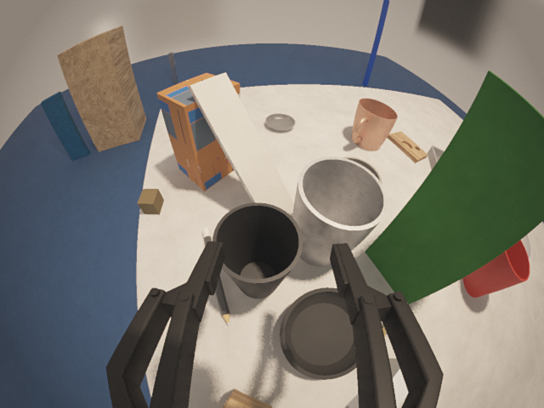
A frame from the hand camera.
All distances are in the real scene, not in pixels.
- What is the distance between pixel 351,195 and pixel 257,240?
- 4.7 in
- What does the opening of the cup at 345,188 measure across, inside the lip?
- 3.2 in
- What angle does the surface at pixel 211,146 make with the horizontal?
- 90°
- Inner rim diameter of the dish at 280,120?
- 2.2 in
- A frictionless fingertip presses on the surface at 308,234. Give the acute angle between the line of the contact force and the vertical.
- 87°
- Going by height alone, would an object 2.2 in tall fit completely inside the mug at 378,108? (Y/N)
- Y
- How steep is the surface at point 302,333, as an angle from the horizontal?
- 0°
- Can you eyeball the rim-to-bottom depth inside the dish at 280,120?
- 0.4 in
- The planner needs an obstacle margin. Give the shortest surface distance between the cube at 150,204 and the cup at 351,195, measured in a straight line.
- 7.4 in
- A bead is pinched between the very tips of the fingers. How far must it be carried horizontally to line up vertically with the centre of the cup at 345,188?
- 3.9 in
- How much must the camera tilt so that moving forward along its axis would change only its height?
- 37°
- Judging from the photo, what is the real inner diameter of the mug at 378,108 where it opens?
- 3.2 in
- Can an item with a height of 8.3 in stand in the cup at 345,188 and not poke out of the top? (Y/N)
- N
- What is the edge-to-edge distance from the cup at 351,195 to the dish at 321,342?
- 1.2 in
